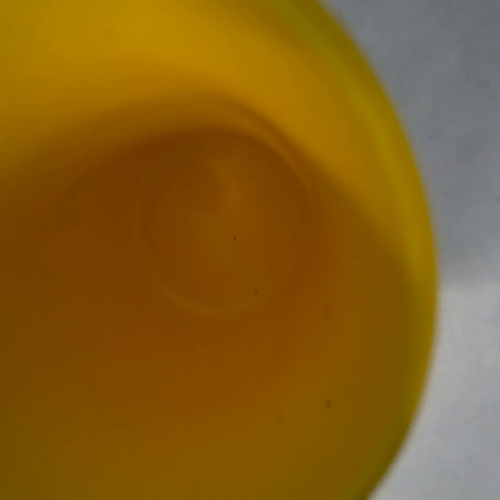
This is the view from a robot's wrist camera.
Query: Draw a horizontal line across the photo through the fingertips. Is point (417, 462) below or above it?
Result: Point (417, 462) appears below the fingertips in the photo.
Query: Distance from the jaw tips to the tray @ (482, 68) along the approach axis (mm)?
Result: Roughly 63 mm ahead of the tips.
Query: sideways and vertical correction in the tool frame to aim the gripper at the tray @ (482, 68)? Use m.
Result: Move the gripper 0.092 m to the right and 0.101 m up.
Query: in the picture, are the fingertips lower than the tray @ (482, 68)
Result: Yes.
